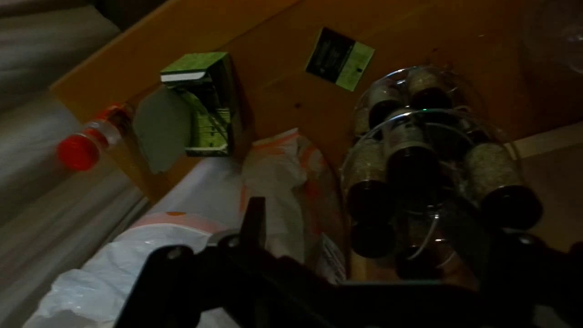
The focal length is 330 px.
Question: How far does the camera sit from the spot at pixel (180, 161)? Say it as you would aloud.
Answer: Sixty-three centimetres

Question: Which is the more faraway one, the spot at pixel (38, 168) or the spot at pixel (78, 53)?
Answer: The spot at pixel (78, 53)

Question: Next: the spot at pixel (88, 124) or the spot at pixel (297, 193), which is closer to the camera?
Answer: The spot at pixel (297, 193)

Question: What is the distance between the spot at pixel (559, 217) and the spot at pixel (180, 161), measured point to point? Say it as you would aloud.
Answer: Sixty-two centimetres

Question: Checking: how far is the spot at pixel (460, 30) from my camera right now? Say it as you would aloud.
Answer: Forty-two centimetres

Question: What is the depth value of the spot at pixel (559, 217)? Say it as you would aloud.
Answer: Forty-nine centimetres

